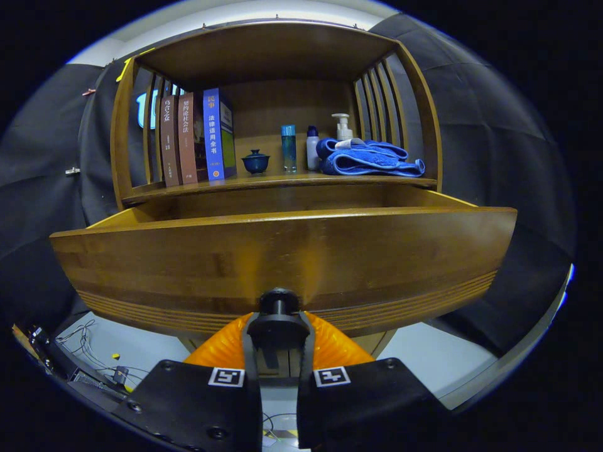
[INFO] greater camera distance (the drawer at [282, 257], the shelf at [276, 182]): shelf
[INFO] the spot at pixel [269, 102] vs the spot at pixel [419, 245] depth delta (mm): 396
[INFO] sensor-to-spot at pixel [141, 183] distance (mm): 808
